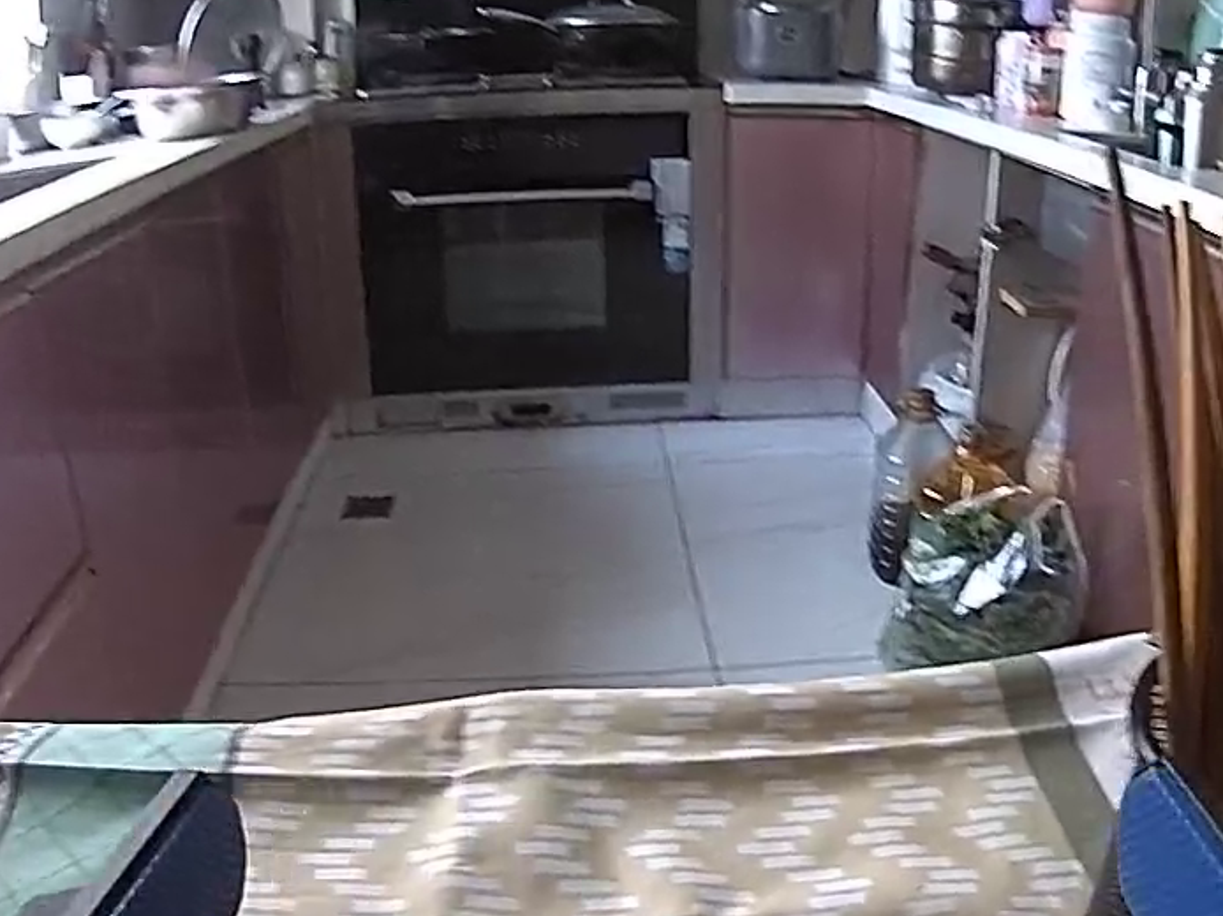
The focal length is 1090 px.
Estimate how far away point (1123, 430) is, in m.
1.349
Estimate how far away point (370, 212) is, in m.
2.331
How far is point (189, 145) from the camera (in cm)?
154.0
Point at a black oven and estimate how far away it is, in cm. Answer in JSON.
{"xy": [524, 247], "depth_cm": 241.9}
